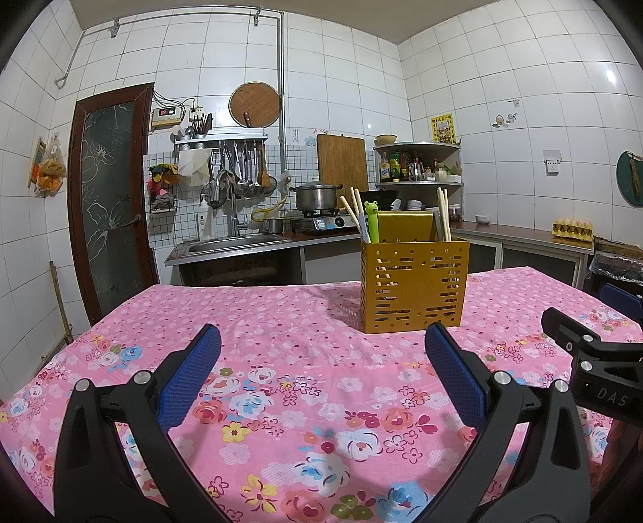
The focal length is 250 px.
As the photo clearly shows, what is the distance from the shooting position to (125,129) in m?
1.07

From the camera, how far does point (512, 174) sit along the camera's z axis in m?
1.36

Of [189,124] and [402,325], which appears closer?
[402,325]

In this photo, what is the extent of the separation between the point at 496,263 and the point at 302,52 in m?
2.06

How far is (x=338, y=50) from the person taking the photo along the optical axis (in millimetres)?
1644

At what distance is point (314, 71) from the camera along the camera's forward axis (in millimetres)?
1591

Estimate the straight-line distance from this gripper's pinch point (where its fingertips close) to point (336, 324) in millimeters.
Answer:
242

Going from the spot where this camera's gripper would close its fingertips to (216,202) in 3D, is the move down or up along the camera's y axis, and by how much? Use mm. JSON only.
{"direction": "up", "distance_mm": 309}

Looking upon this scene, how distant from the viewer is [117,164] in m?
1.10

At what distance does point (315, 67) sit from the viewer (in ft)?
5.21

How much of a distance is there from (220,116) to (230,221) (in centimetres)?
71.6

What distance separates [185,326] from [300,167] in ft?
5.02

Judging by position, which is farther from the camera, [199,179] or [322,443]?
[199,179]

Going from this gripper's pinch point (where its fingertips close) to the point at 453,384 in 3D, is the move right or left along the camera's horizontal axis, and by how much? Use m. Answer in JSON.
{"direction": "right", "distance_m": 0.048}

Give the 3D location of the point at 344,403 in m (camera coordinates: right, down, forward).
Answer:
(0.022, 0.141, 0.209)

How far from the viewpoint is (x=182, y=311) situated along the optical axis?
15.89 inches

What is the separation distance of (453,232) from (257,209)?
1.24m

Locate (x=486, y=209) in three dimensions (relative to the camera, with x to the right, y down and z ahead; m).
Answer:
(1.308, -0.368, 1.625)

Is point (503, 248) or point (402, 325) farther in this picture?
point (503, 248)

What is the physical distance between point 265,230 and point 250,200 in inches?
8.88

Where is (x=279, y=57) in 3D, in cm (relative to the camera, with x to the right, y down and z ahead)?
(-32.2, -152.4, 143.7)

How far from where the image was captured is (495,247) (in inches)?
43.86

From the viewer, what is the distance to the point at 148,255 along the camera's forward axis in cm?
131.2

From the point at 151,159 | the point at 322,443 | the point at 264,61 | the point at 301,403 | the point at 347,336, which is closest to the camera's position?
the point at 322,443

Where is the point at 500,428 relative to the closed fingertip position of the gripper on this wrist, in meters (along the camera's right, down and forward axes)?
(0.046, 0.009, -0.092)

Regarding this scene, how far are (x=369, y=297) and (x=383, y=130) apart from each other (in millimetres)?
2093

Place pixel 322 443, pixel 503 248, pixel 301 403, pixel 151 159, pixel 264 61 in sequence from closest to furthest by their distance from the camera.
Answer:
pixel 322 443 → pixel 301 403 → pixel 503 248 → pixel 151 159 → pixel 264 61
